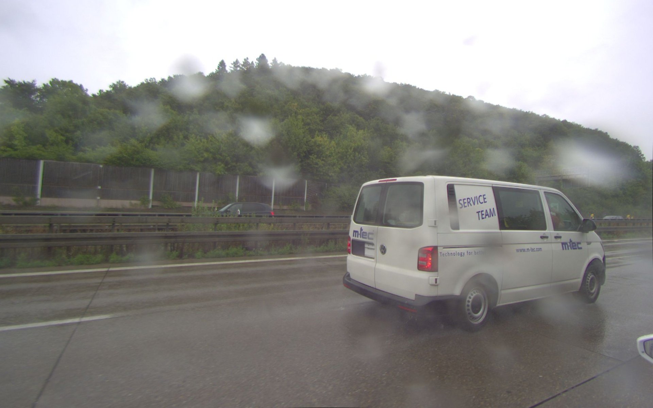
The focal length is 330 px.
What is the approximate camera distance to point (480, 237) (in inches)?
164

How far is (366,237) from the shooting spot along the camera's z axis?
11.1 ft

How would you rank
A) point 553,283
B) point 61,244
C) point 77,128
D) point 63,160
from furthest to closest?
1. point 77,128
2. point 63,160
3. point 61,244
4. point 553,283

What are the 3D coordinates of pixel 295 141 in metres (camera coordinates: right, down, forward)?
(-3.87, -7.18, 38.77)

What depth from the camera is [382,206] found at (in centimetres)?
348

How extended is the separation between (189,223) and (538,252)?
1037 centimetres

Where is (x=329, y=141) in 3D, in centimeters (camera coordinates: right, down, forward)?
(11, -810, 4352)

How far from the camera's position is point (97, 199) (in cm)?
2914

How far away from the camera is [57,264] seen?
7.87 meters

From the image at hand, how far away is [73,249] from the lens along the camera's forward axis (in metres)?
8.58

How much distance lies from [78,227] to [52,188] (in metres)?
24.9

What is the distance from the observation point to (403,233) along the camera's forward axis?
3574mm

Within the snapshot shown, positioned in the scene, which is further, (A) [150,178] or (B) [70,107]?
(B) [70,107]

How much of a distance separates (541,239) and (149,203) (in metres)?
33.0

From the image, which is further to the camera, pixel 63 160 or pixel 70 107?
pixel 70 107

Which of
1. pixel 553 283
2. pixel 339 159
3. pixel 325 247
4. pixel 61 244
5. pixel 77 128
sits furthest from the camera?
pixel 339 159

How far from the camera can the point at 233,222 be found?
10.6 meters

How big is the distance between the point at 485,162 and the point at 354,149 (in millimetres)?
29911

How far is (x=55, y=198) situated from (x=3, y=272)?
85.2 feet

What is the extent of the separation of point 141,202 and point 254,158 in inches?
454

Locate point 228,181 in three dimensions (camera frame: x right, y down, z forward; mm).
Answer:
(-10443, -2474, 34861)

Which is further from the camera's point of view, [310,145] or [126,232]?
[310,145]

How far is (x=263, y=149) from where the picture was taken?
37.1 m
